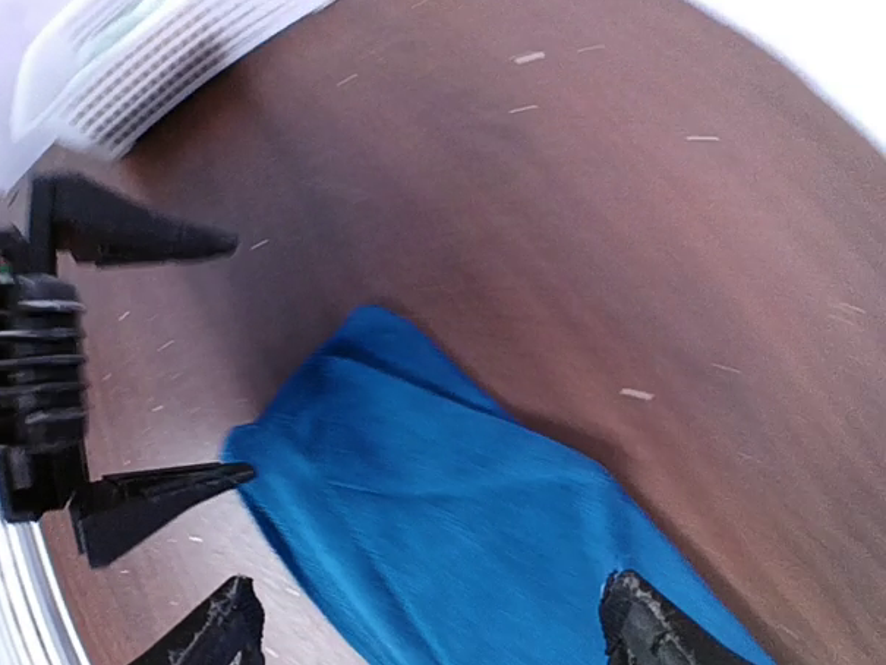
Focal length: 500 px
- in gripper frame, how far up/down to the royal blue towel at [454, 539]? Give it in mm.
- down 91 mm
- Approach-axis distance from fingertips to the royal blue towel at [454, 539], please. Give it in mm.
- around 105 mm
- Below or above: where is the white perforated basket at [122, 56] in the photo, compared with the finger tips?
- above
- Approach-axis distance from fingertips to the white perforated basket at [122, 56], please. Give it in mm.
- around 296 mm
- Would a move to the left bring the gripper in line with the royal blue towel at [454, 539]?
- no
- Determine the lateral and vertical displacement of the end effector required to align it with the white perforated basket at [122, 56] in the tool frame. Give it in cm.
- left 24.0 cm / up 17.2 cm
